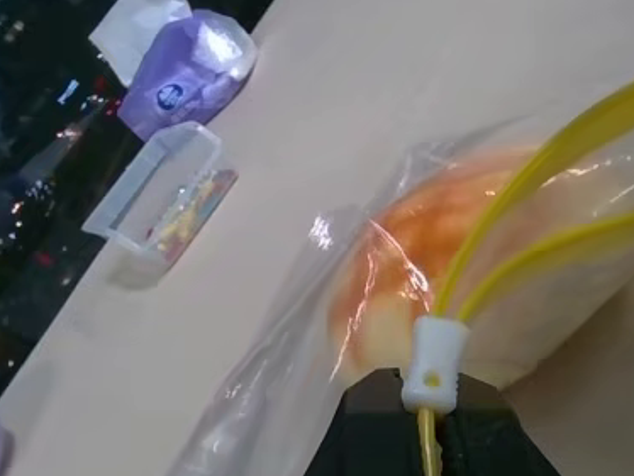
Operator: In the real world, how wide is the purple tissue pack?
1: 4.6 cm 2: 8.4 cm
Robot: 2: 8.4 cm
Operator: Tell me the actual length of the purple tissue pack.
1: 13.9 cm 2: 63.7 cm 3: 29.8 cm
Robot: 1: 13.9 cm
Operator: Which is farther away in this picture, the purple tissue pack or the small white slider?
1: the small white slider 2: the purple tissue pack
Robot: 2: the purple tissue pack
